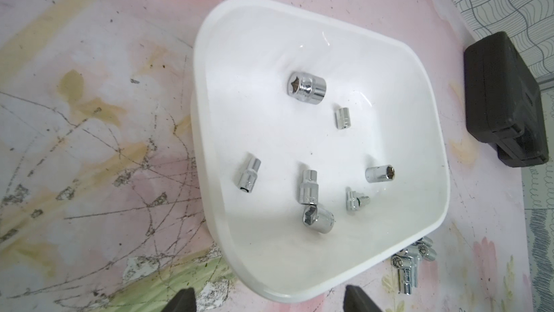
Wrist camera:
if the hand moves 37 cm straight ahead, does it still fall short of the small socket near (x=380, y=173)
No.

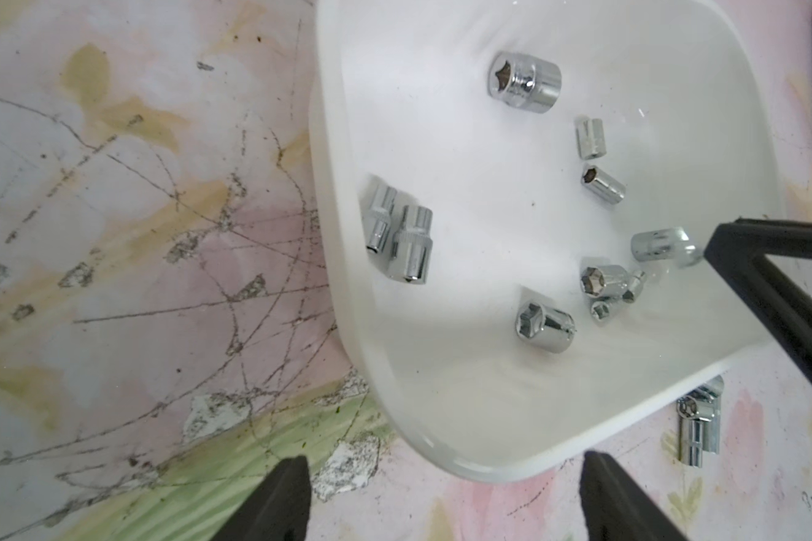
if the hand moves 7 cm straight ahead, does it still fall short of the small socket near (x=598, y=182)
Yes.

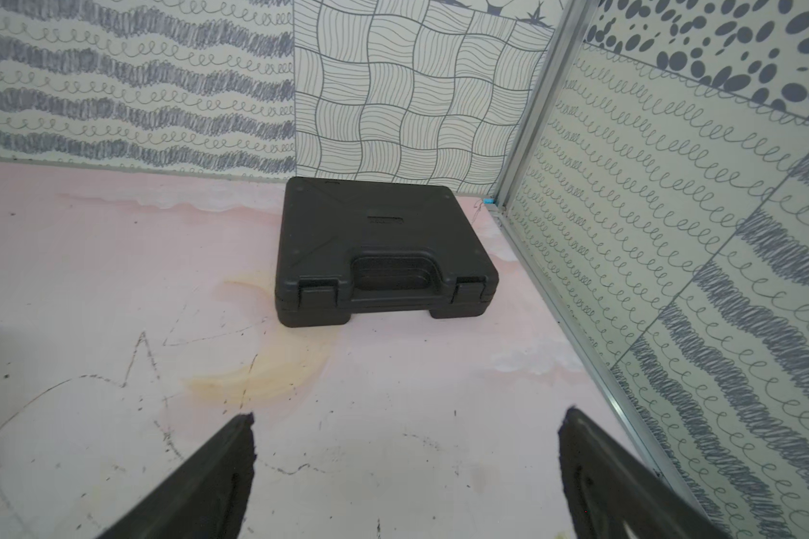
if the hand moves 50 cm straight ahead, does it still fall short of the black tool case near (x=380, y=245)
No.

